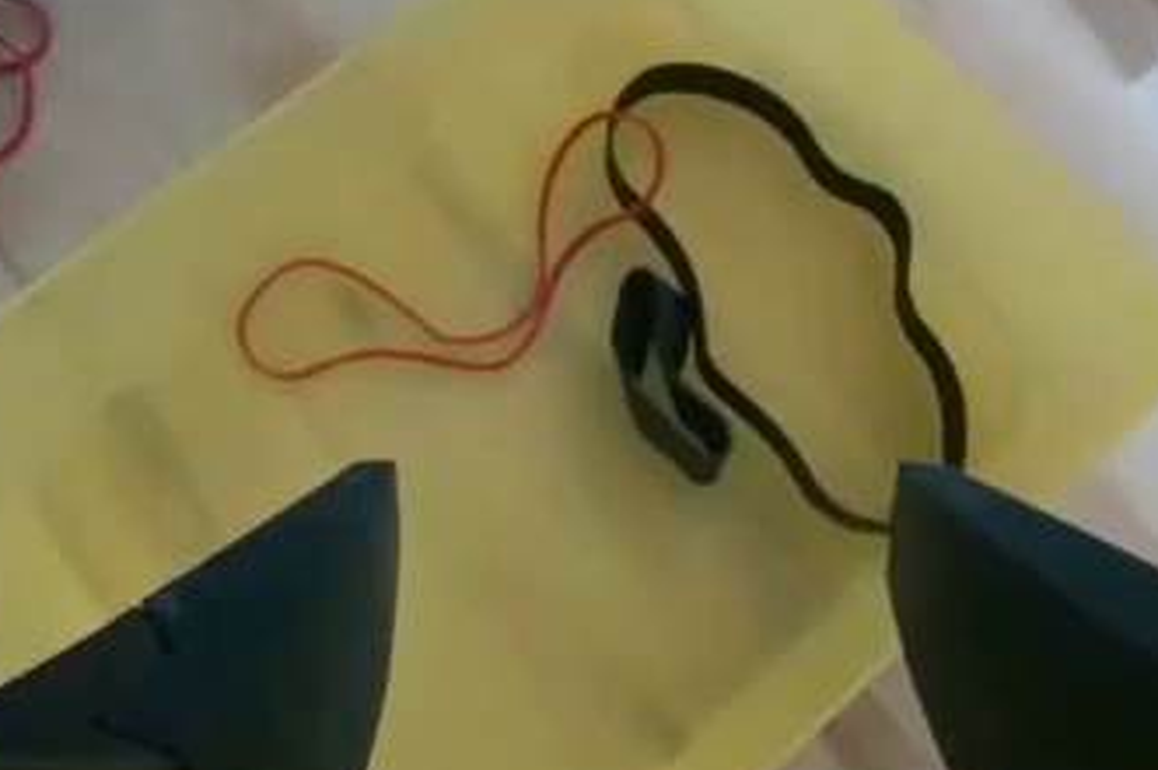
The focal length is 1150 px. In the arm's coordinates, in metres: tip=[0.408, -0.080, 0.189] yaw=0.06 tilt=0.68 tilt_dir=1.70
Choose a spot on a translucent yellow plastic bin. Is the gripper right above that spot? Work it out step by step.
Translucent yellow plastic bin: at (645, 617)
Going straight down, the gripper lands at: (645, 641)
Gap right in the picture ≈ 0.000 m
Gap up in the picture ≈ 0.006 m
Picture right, in the arm's axes = (cos(yaw), sin(yaw)) = (cos(0.06), sin(0.06)) = (0.998, 0.060)
Picture up, in the arm's axes = (-sin(yaw), cos(yaw)) = (-0.060, 0.998)
Move = gap right × picture right + gap up × picture up = 0.000 × (0.998, 0.060) + 0.006 × (-0.060, 0.998) = (0.000, 0.006) m
Target = tip + move = (0.408, -0.080) + (0.000, 0.006) = (0.408, -0.074) m
Length of the move = √(0.000² + 0.006²) = 0.006 m
Lined up (within 0.02 m)? 0.006 < 0.02, so yes
